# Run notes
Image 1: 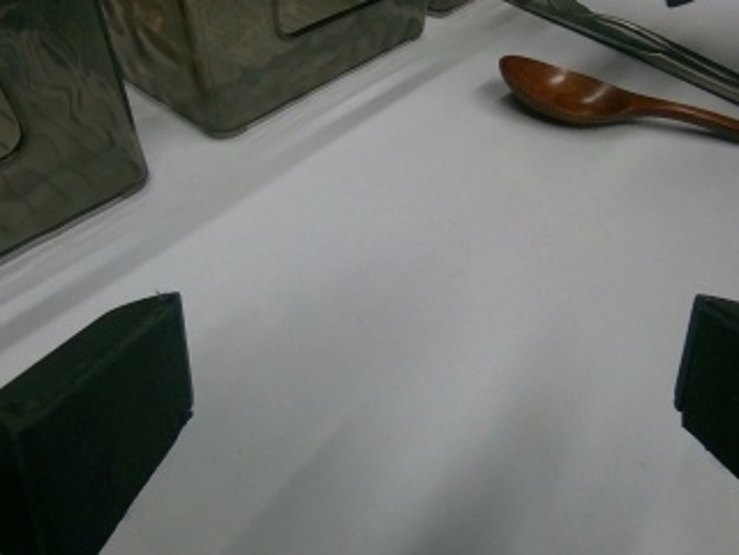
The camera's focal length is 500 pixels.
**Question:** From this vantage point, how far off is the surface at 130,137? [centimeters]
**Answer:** 17.7

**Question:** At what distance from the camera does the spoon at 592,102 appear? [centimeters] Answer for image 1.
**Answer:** 23.1

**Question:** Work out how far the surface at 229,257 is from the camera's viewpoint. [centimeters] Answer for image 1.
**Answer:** 17.3

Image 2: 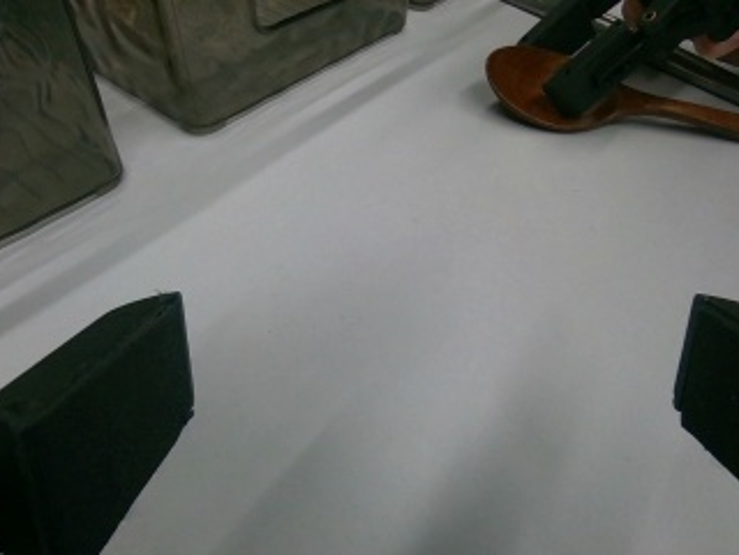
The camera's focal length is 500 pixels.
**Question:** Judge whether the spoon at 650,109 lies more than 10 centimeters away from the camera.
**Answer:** Yep

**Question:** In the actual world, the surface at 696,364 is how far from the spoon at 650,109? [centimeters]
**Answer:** 19.9

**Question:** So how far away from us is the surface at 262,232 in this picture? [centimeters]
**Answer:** 17.8

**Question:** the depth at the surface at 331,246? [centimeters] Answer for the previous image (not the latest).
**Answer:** 18.0

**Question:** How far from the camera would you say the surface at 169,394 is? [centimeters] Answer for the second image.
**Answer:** 7.9

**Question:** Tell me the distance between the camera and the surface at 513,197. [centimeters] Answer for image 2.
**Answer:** 20.0

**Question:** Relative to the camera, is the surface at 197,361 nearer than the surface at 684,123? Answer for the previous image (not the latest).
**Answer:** Yep

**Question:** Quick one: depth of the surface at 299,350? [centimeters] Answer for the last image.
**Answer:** 14.9

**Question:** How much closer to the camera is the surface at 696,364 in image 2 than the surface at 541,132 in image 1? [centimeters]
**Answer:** 15.4

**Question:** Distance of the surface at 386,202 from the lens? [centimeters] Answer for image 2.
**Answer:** 19.2

